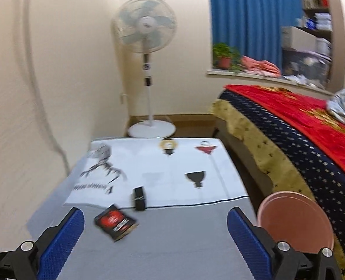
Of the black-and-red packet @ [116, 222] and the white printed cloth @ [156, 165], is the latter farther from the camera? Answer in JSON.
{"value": true}
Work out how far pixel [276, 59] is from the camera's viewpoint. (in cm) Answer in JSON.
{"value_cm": 209.9}
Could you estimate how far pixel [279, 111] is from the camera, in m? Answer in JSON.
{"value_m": 0.665}
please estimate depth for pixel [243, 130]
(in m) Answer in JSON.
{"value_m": 0.885}
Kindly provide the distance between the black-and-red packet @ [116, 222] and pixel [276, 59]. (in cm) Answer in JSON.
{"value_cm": 274.9}
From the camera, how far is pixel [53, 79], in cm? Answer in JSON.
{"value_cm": 37.2}
